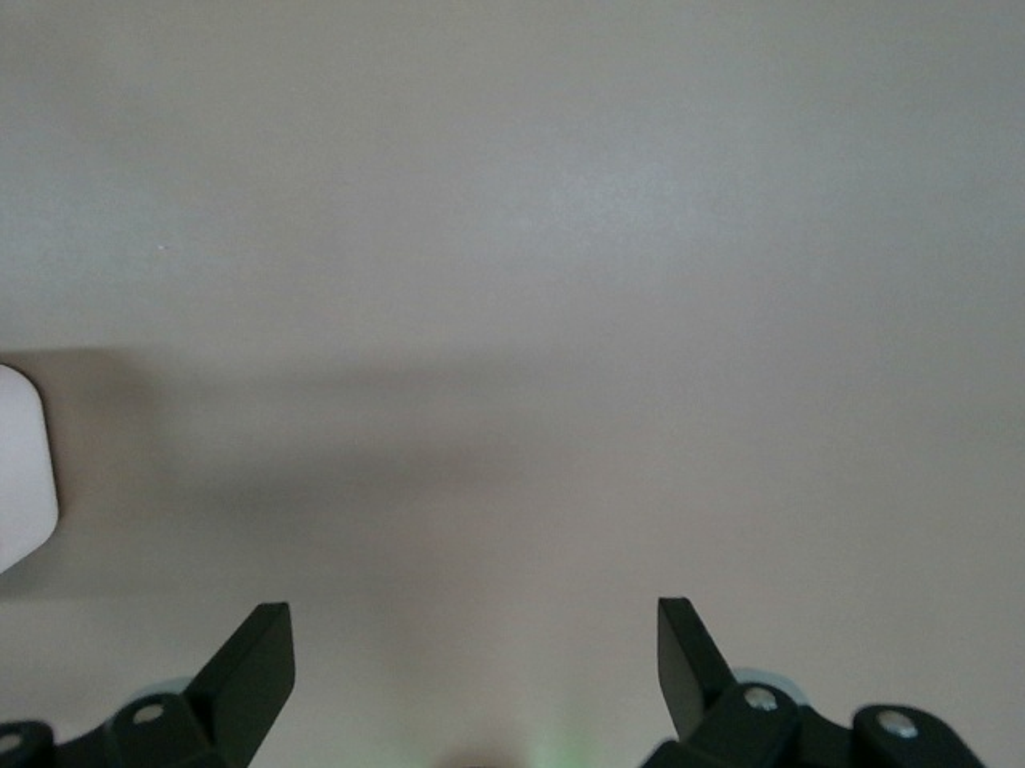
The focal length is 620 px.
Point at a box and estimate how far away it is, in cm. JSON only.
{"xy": [20, 464], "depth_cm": 56.5}
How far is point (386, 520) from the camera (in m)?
0.637
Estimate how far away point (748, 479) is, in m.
0.627
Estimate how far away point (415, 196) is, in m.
0.578
